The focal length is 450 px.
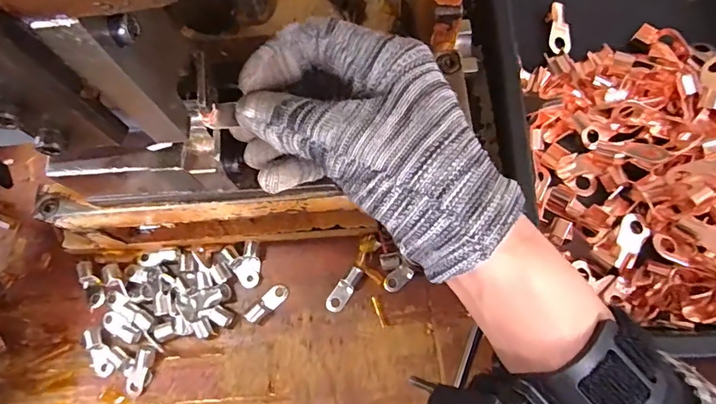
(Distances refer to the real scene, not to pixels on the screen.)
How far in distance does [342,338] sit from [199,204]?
127mm

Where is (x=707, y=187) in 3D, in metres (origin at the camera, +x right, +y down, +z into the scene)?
(0.218, -0.009, 0.279)

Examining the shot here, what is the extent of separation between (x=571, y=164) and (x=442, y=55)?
123 millimetres

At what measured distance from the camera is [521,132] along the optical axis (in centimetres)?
26.0

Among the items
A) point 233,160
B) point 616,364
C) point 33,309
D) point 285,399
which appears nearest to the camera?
point 616,364

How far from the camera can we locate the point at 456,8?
0.811 ft

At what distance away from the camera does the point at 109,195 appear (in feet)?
0.745

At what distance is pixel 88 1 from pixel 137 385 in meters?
0.258

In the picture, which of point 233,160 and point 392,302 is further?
point 392,302

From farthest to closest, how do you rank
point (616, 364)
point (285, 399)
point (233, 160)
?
point (285, 399)
point (233, 160)
point (616, 364)

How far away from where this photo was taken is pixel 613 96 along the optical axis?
30.5 cm

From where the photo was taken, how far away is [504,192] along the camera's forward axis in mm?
163

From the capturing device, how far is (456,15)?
0.819 ft

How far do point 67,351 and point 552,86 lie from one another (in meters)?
0.385

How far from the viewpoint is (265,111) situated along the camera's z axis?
0.586 feet

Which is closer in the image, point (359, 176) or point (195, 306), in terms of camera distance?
point (359, 176)

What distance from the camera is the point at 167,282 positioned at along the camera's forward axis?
296 millimetres

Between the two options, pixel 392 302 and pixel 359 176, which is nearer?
pixel 359 176

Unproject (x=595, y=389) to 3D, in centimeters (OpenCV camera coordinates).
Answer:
(8.5, 6.7, 16.0)

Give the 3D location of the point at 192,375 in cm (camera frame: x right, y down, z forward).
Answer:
(-10.8, 11.3, 29.1)

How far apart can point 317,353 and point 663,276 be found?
21.9 cm

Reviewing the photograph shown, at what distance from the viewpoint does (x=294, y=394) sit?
0.930ft

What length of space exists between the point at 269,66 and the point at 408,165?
7.7 cm
